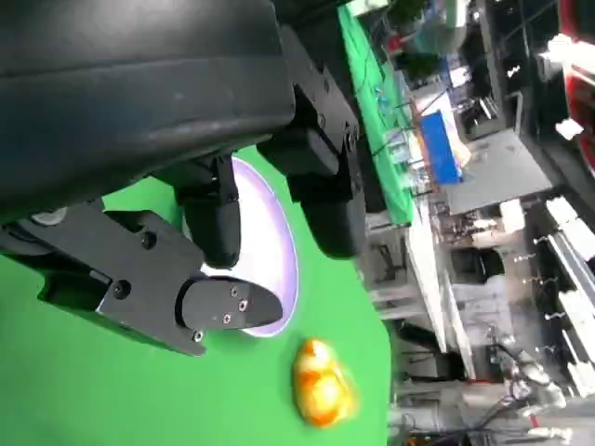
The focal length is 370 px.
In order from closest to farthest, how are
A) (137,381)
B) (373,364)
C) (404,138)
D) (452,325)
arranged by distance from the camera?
(137,381) → (373,364) → (404,138) → (452,325)

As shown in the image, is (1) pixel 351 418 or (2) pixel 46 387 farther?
(1) pixel 351 418

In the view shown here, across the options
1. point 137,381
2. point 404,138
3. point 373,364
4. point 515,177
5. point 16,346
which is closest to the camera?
point 16,346

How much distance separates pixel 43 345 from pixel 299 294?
338 millimetres

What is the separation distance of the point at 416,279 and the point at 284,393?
3.161ft

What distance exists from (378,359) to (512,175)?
3.373ft

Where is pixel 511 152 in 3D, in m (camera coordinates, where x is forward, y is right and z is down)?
(1.480, 0.852, -0.293)

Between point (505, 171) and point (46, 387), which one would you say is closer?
point (46, 387)

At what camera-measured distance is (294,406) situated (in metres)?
0.424

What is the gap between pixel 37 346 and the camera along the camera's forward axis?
0.668 feet

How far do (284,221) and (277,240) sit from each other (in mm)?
26

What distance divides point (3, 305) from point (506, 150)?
1.683 metres

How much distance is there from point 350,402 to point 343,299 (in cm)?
23.0

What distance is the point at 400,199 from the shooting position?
1.088 m

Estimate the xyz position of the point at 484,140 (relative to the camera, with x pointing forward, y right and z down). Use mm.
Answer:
(1582, 792, -365)

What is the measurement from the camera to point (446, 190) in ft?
4.802

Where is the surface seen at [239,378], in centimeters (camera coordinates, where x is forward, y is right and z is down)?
(35.2, -6.1, 14.9)

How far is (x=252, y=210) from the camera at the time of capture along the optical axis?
1.447 feet

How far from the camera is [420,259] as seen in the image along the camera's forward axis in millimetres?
1356

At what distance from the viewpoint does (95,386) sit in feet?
0.743

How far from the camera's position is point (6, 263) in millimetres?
200

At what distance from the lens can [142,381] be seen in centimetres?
25.7

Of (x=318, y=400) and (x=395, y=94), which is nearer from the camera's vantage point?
(x=318, y=400)
